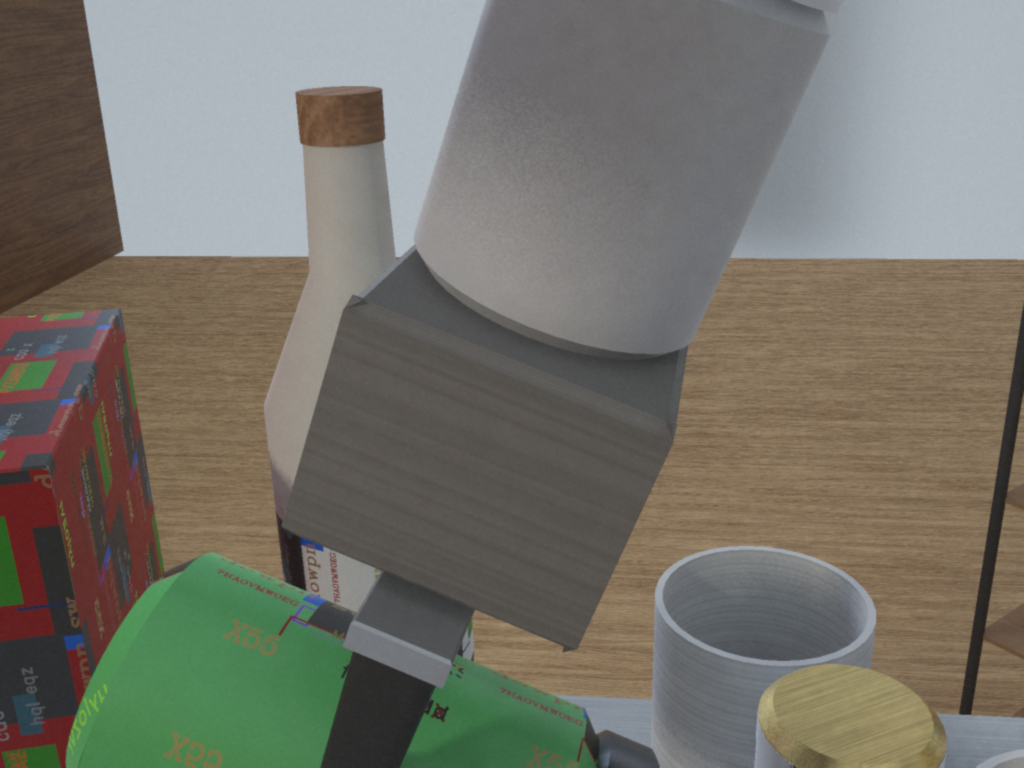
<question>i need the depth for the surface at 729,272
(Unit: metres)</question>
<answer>4.59</answer>
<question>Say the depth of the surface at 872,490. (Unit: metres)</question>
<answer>2.67</answer>
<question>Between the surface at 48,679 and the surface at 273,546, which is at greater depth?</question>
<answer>surface at 273,546</answer>
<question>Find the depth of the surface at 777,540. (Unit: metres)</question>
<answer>2.45</answer>
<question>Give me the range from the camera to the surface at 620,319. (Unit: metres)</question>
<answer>0.17</answer>
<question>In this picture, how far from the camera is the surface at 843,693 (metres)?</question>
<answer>0.32</answer>
